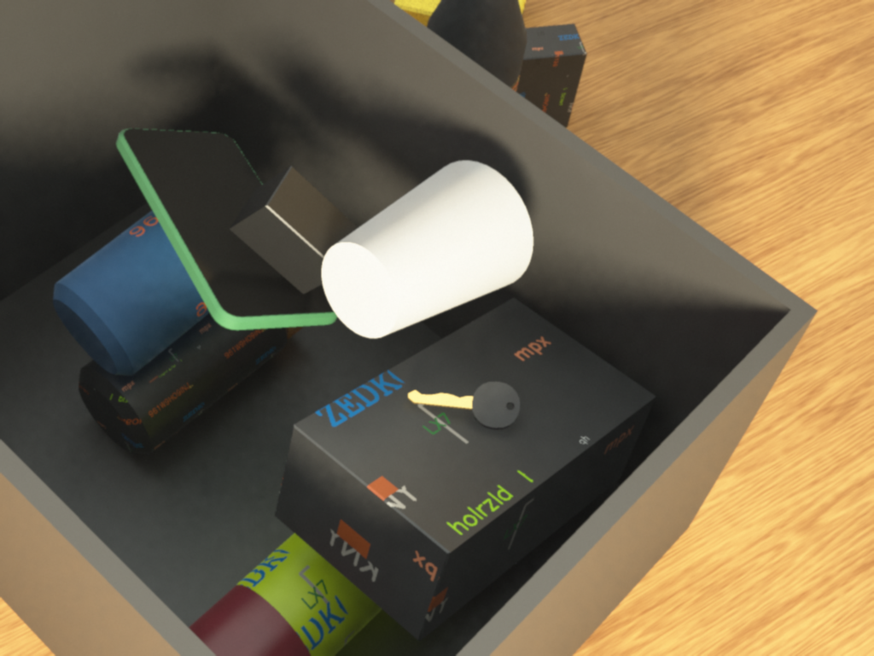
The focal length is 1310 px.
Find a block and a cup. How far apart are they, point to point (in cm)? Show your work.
Block: pixel (292, 227), depth ≈ 60.5 cm
Cup: pixel (429, 251), depth ≈ 58.9 cm
Gap across the image ≈ 6.5 cm
Depth gap = 60.5 - 58.9 = 1.6 cm
Total distance = √(gap across the image² + depth gap²) = √(6.5² + 1.6²) = 6.7 cm
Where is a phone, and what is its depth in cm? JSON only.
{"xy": [200, 223], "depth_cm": 64.6}
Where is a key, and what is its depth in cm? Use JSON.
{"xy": [480, 404], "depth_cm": 63.0}
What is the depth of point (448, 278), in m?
0.597
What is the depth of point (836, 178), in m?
0.931
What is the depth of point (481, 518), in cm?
58.3
